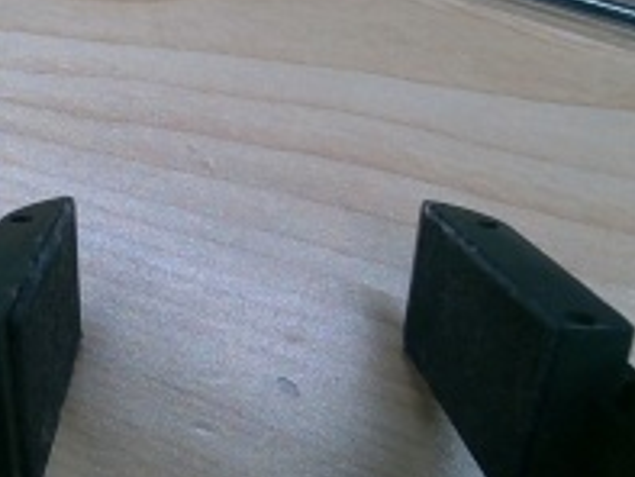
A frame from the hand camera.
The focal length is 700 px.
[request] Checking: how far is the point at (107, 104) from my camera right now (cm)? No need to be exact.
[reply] The depth is 12 cm.
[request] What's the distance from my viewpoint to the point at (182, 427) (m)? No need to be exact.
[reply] 0.10 m from the camera.
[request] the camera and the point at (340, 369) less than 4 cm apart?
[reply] nope
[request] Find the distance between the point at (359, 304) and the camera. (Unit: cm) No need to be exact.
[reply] About 11 cm from the camera.
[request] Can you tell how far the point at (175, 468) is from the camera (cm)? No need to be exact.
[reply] Roughly 10 cm.
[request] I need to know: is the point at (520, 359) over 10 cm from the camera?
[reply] nope
